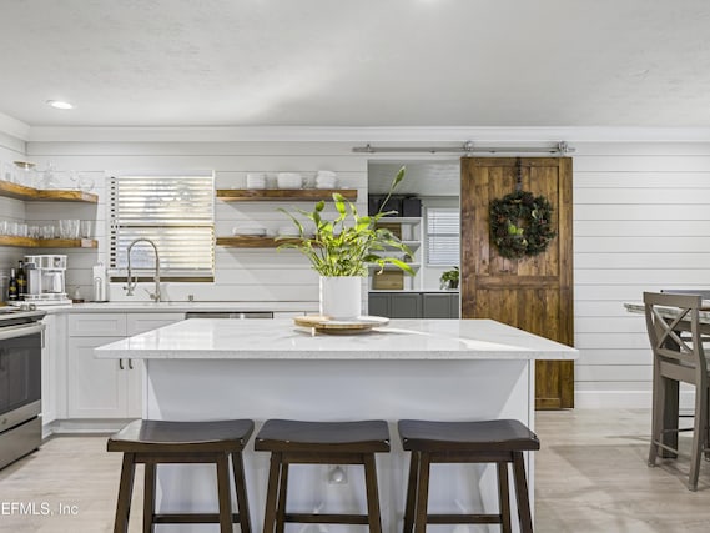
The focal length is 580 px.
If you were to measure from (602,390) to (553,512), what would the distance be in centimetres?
259

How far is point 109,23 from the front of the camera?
9.30 ft

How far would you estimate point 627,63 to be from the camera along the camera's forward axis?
11.4ft

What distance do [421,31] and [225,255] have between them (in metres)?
2.78

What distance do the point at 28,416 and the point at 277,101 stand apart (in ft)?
8.98

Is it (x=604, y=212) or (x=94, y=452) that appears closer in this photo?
(x=94, y=452)

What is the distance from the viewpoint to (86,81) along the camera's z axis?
3709 mm

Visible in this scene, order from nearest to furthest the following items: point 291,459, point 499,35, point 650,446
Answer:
point 291,459 → point 499,35 → point 650,446

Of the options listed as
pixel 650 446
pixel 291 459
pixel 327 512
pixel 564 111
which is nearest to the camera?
pixel 291 459

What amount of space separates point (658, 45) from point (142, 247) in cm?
412

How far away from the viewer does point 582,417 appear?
484cm

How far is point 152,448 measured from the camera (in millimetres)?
1831

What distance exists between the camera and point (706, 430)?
3.68 meters

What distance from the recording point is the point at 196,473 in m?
2.28

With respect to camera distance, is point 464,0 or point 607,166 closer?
point 464,0

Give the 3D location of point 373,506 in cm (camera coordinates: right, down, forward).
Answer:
(6, 79, 189)

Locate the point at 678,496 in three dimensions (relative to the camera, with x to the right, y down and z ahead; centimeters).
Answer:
(173, 123, 314)

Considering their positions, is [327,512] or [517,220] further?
[517,220]

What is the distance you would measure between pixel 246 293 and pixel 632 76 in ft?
11.0

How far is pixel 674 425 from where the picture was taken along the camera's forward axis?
12.0ft

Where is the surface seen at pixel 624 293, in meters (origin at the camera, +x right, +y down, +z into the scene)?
(2.40, 0.25, 5.21)

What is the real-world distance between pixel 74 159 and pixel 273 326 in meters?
3.23

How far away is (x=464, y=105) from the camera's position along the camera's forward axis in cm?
436
